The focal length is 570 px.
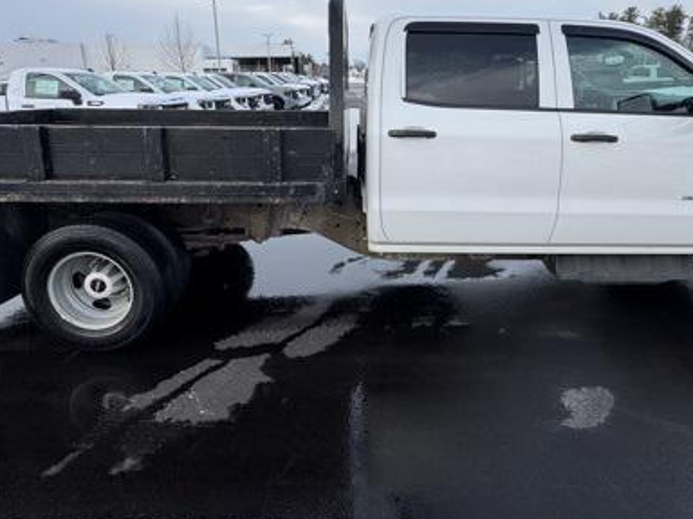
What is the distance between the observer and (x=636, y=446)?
3.08 metres

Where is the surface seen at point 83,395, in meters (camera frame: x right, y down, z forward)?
(-1.60, 0.81, 3.67)

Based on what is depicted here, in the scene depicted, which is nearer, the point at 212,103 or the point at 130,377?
the point at 130,377

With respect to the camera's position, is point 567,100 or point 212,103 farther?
point 212,103

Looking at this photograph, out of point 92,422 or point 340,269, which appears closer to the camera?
point 92,422

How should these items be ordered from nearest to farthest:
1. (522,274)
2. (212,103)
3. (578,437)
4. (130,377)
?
(578,437), (130,377), (522,274), (212,103)

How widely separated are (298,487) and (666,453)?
1895mm

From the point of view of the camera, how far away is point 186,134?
3521 millimetres

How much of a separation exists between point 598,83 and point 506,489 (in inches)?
100

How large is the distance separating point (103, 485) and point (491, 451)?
193 centimetres

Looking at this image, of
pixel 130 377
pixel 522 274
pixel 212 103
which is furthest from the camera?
pixel 212 103

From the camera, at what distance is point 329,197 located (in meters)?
3.62

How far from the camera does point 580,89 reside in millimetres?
3601

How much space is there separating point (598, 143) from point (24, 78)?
13294mm

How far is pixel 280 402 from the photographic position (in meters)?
3.53

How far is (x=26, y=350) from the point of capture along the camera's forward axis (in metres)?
4.24

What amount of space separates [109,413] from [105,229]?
1.17m

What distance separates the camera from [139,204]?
3.98 metres

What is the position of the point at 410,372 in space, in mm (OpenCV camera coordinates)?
(424, 717, 3818)

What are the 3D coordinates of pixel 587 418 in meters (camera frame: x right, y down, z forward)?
(1.37, 0.89, 3.31)

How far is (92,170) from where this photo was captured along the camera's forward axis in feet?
11.8

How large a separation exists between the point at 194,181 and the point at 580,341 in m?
2.91

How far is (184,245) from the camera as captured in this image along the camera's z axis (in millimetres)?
4310
